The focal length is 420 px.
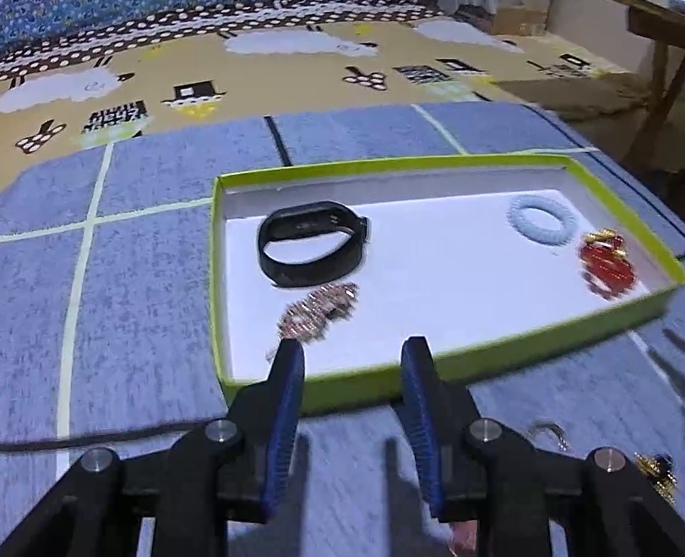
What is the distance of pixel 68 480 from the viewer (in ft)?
0.20

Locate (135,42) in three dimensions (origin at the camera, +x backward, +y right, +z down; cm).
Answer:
(-85.9, -53.9, -59.3)

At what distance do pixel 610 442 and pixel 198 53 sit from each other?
953 mm

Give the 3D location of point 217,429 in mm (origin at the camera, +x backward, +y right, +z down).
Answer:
(-80, -26, 31)

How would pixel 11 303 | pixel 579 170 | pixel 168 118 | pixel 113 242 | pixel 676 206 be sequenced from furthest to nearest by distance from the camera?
pixel 676 206 → pixel 168 118 → pixel 579 170 → pixel 113 242 → pixel 11 303

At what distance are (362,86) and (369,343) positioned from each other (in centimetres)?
56.3

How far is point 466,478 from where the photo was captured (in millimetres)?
71

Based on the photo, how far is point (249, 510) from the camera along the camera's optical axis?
0.222ft

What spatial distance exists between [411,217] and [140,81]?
25.69 inches

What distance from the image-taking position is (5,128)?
524mm

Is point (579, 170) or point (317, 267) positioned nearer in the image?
point (317, 267)

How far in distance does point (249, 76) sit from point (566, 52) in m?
0.99

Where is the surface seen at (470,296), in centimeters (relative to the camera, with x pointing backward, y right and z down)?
(-23.3, 7.3, 1.1)

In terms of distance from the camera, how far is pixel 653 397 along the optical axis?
183 millimetres

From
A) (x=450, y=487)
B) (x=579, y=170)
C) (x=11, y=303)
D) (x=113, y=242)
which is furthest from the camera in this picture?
(x=579, y=170)

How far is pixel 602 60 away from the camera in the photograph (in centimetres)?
101.2

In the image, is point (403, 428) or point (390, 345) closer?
point (403, 428)

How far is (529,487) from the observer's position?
63 millimetres

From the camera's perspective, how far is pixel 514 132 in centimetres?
39.7

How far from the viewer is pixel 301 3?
1.15m

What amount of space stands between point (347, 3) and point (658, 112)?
1.03 m

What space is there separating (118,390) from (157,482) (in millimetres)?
130
